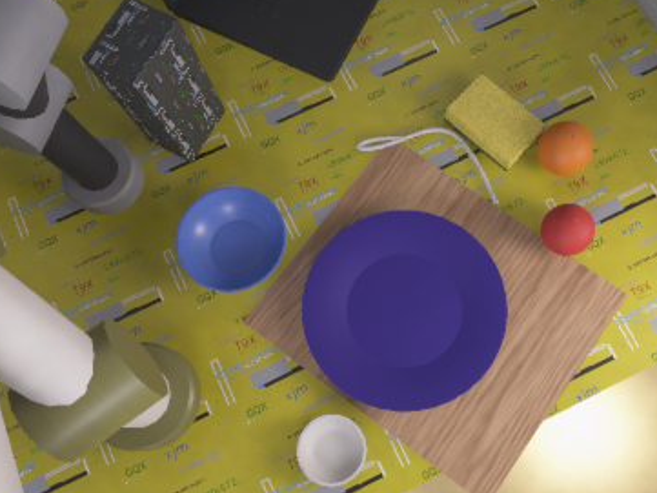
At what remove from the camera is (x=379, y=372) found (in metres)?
0.691

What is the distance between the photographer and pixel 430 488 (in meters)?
1.330

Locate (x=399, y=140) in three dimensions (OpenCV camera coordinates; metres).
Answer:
(0.092, -0.133, 0.779)

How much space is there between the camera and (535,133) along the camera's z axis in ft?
2.425

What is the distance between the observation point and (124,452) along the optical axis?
70.4 centimetres

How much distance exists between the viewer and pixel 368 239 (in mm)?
735

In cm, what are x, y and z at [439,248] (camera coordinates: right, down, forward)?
(13.4, 0.2, 72.5)

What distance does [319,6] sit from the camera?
839 mm

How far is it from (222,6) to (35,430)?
0.582 metres

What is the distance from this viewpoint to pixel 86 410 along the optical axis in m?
0.541

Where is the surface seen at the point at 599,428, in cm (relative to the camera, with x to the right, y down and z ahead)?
(62.6, 41.8, 132.9)

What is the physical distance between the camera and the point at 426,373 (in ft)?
2.247

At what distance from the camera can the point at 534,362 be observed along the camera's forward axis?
683mm
